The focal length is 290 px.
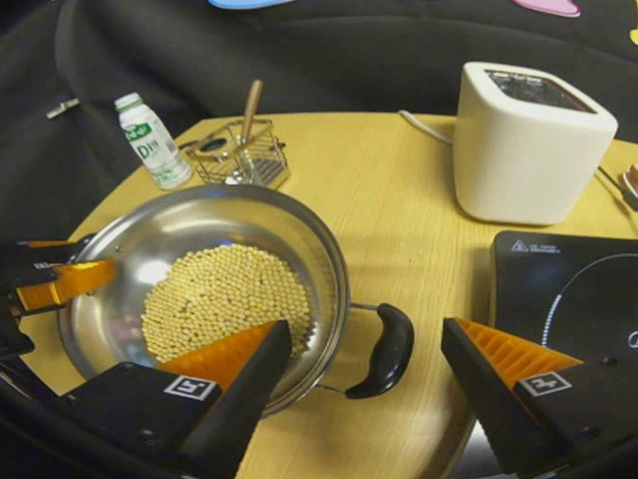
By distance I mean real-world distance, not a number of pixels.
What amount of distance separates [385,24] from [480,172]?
18.50 inches

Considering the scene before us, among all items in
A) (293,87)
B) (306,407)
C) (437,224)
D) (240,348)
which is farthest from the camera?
(293,87)

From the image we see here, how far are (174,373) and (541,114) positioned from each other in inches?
10.92

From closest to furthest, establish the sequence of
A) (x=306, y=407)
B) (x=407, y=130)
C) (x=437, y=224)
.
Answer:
(x=306, y=407)
(x=437, y=224)
(x=407, y=130)

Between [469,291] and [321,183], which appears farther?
[321,183]

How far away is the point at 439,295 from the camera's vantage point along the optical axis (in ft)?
0.758

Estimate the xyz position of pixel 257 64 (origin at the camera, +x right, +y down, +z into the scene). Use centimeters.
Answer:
(-18.3, -50.4, 58.5)

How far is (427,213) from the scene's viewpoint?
0.977 ft

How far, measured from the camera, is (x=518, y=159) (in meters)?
0.182

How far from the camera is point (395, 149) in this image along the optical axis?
1.298 feet

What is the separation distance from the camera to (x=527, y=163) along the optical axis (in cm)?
18.0

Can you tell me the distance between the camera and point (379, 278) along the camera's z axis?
0.853 ft

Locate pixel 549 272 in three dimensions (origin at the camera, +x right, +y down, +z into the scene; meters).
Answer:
(0.171, 0.031, 0.160)

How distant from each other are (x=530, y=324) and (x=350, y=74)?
644 millimetres

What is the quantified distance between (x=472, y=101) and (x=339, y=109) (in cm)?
50.0

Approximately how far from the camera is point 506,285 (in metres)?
0.167

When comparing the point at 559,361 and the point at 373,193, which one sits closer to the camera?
the point at 559,361

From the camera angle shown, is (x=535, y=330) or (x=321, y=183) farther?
(x=321, y=183)

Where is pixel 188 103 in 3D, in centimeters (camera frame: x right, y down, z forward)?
(-38.9, -41.9, 63.9)

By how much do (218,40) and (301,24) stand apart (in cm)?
22.3

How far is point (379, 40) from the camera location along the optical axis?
441mm

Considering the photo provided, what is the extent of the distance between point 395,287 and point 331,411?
140 millimetres

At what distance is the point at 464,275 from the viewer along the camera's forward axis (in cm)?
23.7
